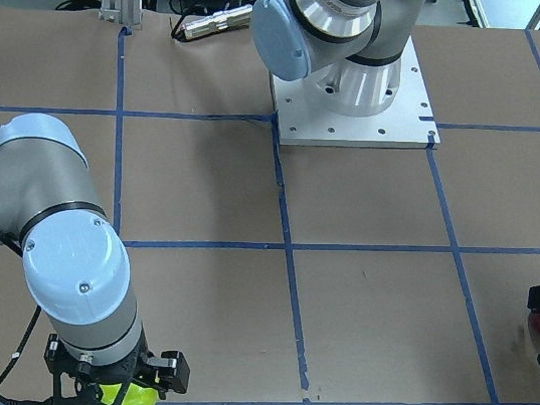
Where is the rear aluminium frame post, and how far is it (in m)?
(121, 3), 1.160 m
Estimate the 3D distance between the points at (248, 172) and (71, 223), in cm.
57.2
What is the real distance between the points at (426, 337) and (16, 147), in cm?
60.3
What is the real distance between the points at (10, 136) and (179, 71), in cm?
62.4
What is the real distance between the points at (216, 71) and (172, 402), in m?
0.577
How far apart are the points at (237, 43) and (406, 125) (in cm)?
31.2
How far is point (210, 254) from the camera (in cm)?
97.2
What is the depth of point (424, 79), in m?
1.156
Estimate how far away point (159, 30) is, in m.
1.190
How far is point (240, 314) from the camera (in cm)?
92.6
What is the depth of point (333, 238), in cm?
99.2
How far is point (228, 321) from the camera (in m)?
0.915
